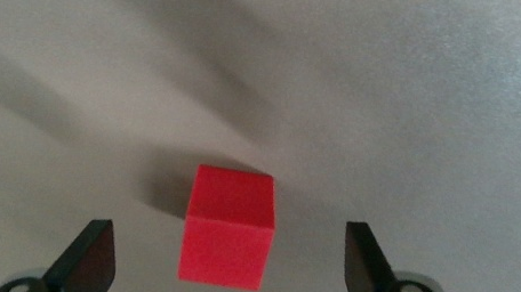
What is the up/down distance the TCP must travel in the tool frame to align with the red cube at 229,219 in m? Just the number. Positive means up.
+0.013
